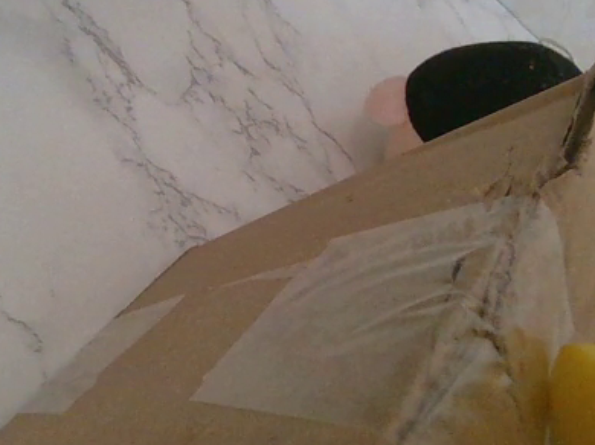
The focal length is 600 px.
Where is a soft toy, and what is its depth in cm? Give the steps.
Position in the image: (466, 83)
Opposite edges: (377, 122), (547, 47)
Size in pixels = sqrt((547 - 377)^2 + (122 - 47)^2) = 186 px
Physical size: about 7.9 cm
Distance from the camera = focal length * physical size / size in pixels = 600 * 7.9 / 186 = 25.5 cm
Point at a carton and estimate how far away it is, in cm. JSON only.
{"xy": [322, 387], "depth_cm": 8.5}
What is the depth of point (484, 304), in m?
0.081
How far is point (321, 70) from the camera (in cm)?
31.0
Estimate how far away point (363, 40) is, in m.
0.336
